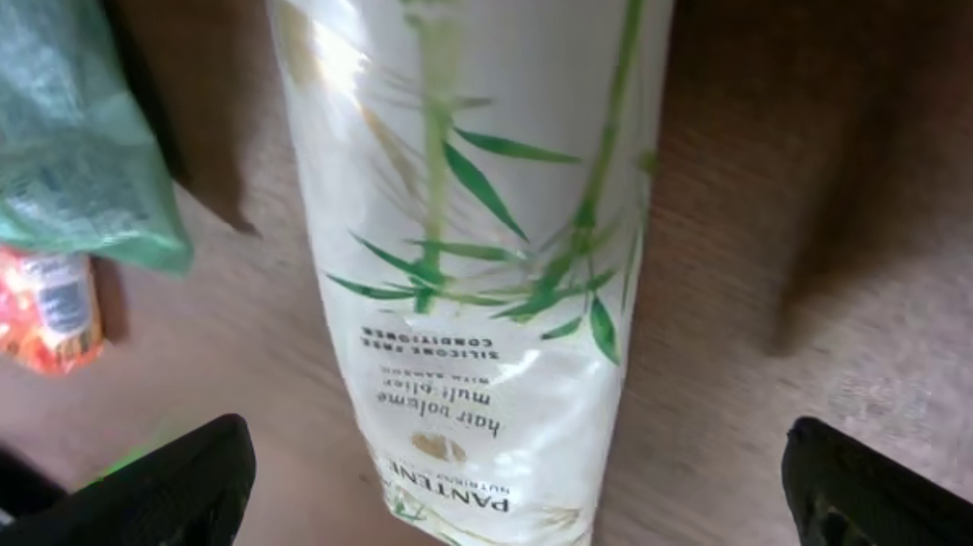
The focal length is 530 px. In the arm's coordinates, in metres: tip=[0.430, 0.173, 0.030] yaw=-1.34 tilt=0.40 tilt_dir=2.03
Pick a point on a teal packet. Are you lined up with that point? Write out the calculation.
Teal packet: pixel (88, 201)
Where the gripper would land: (526, 418)
Offset right in the image: about -0.121 m
Offset up in the image: about 0.023 m
Image right, in the arm's axes = (cos(yaw), sin(yaw)) = (cos(-1.34), sin(-1.34)) = (0.229, -0.973)
Image up, in the arm's axes = (-sin(yaw), cos(yaw)) = (0.973, 0.229)
Move = offset right * image right + offset up * image up = -0.121 * (0.229, -0.973) + 0.023 * (0.973, 0.229) = (-0.005, 0.123) m
New position = tip + move = (0.430, 0.173) + (-0.005, 0.123) = (0.425, 0.296) m
Length of the move = sqrt((-0.005)^2 + 0.123^2) = 0.123 m
Lined up (within 0.02 m)? 0.123 >= 0.02, so no
